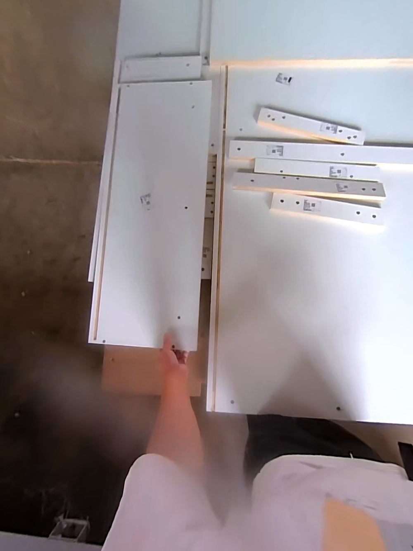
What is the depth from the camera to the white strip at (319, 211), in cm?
79.8
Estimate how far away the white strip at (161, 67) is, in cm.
86.4
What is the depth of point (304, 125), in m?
0.81
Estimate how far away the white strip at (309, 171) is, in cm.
80.8
